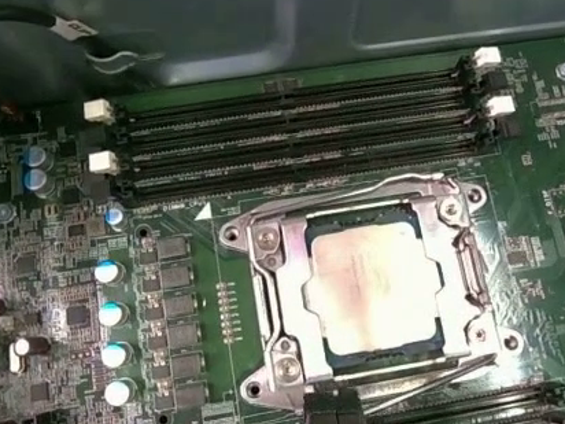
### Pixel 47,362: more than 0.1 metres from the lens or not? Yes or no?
yes

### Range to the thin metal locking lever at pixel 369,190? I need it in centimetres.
Maybe 20.4 centimetres.

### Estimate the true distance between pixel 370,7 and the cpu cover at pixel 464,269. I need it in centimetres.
Just about 10.0 centimetres.

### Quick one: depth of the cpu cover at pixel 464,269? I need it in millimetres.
I'd estimate 197 millimetres.

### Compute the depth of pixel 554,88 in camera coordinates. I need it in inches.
Roughly 8.7 inches.

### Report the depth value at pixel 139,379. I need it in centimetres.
19.2 centimetres or so.

